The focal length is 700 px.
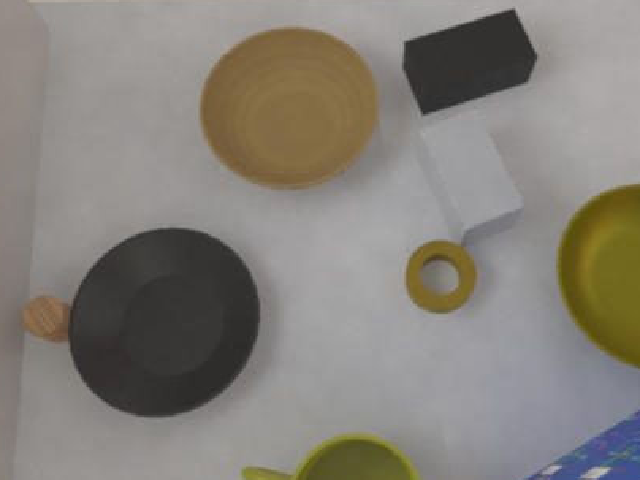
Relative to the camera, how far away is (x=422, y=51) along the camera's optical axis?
561 millimetres

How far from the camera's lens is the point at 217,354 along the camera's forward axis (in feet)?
1.766

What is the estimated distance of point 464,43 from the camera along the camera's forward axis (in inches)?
22.05

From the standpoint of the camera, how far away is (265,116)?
0.597 m

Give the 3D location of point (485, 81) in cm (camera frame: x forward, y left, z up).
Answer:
(56.5, -13.7, 13.1)

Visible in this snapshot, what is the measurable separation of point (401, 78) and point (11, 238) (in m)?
0.339

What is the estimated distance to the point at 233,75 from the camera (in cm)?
59.0

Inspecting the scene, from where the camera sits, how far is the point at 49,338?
536 millimetres

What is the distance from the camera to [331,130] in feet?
1.931

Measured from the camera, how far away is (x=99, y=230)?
1.910ft

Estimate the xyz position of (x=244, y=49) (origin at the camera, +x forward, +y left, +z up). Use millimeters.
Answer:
(584, 62, 159)

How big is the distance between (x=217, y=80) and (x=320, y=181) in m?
0.128

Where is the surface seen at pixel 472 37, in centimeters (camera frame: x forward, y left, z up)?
(56.1, -12.6, 16.7)

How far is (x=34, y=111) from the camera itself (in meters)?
0.600
